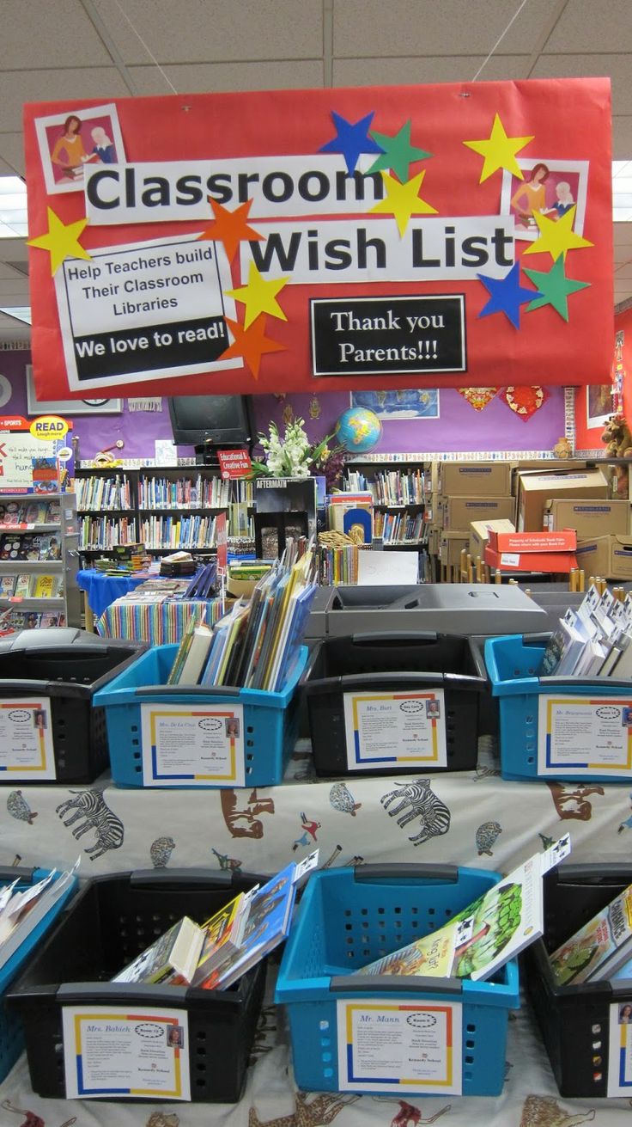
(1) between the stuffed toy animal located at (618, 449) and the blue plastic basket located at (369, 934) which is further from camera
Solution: The stuffed toy animal is the farther one.
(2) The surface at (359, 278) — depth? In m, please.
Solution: The surface at (359, 278) sits about 1.3 metres away.
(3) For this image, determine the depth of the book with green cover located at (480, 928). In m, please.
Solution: Roughly 1.2 metres.
